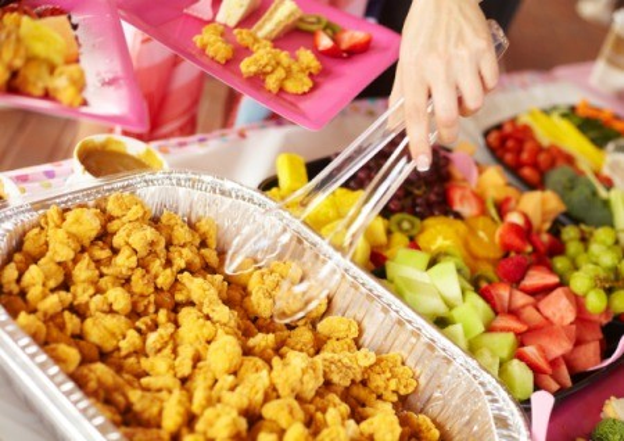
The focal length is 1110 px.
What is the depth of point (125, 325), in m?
0.996
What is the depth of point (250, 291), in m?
1.102
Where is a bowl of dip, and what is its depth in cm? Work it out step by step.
Pixel: (114, 157)
Opposite edges: (74, 158), (161, 156)
Size in the image = √((161 - 74)² + (158 - 156)²) = 87 px
Physical size ≈ 9.5 cm
Distance from the camera = focal length × physical size / size in the image = 1110 × 9.5 / 87 = 121.2 cm
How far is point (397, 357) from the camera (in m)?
1.077
